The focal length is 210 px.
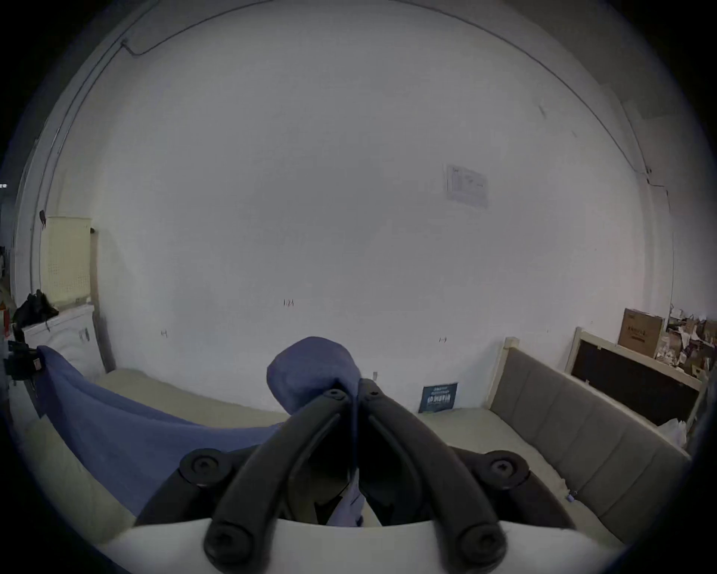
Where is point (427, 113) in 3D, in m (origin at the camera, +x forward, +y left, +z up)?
(0.686, -0.298, 0.756)

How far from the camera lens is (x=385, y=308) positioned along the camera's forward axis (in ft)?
2.543

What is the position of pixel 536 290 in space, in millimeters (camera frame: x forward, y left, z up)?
(849, -924, -16)

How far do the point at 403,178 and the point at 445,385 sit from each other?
89.2 cm

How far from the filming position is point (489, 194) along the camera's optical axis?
0.763 meters

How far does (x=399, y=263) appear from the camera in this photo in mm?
761

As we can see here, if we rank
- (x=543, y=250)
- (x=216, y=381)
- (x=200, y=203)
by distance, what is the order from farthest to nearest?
1. (x=543, y=250)
2. (x=216, y=381)
3. (x=200, y=203)

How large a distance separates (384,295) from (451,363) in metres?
0.437

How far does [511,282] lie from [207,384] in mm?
1467

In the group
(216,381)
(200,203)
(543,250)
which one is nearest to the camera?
(200,203)

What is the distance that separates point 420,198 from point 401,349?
0.590 meters

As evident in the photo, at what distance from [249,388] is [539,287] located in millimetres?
1470

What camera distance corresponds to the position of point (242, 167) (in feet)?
2.142

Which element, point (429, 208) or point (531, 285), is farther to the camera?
point (531, 285)

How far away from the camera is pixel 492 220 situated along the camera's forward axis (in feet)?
2.556

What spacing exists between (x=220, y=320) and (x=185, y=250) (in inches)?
12.94

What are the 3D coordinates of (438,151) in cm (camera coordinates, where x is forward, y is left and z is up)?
(71.8, -33.0, 55.6)

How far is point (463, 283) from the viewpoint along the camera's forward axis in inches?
31.35

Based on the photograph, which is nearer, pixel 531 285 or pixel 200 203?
pixel 200 203

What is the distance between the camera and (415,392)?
2.726 ft

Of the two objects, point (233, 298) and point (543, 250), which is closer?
point (233, 298)

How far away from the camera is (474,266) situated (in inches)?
31.23

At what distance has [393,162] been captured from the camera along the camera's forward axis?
709 mm
